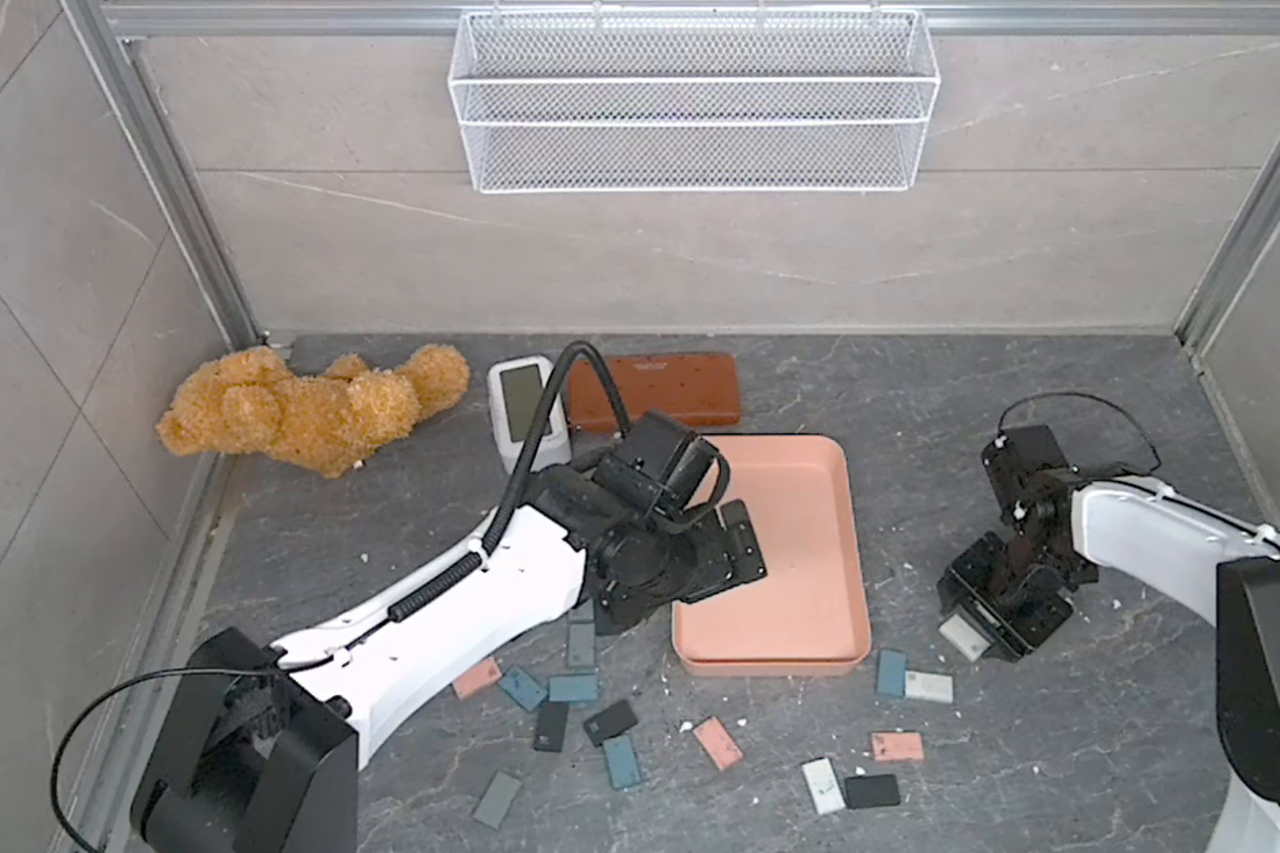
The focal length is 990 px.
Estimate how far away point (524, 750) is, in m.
0.908
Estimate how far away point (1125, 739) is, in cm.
91.6
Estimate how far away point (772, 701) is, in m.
0.935
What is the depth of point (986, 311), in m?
1.249
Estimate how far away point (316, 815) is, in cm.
44.7
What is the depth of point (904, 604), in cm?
99.9
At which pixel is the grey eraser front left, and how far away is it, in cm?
(496, 797), 87.4 cm
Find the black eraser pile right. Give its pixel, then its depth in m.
(611, 721), 0.921 m
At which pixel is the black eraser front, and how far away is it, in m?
(860, 789), 0.887 m
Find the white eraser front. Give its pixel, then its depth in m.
(819, 777), 0.881 m
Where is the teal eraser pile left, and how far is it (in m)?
(518, 686), 0.933 m
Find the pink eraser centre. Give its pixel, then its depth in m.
(719, 744), 0.899 m
